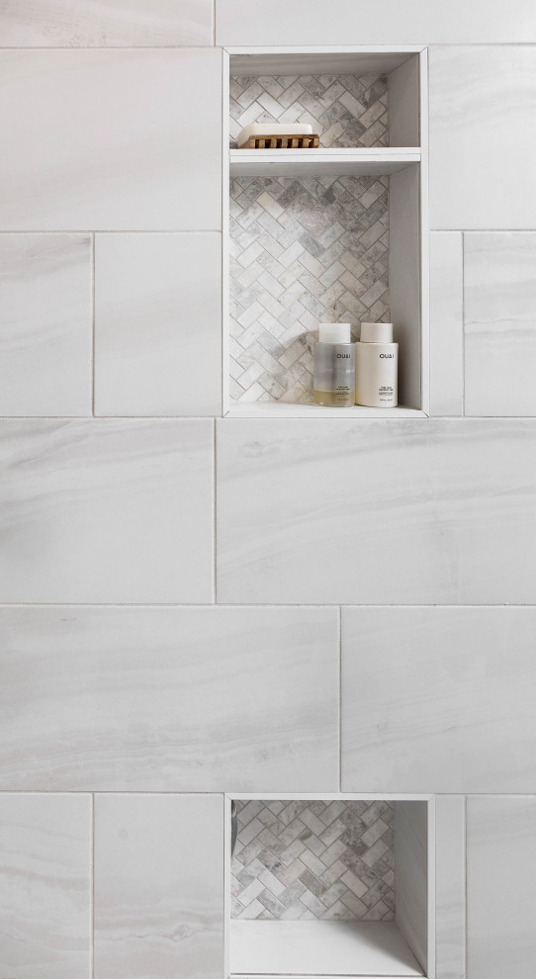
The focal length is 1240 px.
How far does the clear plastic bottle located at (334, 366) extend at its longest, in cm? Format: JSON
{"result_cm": 14.4}
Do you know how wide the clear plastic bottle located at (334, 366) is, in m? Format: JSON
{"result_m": 0.069}
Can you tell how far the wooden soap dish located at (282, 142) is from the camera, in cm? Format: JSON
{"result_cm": 212.8}
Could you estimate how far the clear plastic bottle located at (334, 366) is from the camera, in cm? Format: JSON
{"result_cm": 215.6}
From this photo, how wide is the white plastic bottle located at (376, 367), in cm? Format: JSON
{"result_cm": 7.4}
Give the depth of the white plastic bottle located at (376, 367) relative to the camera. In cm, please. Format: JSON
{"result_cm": 215.6}
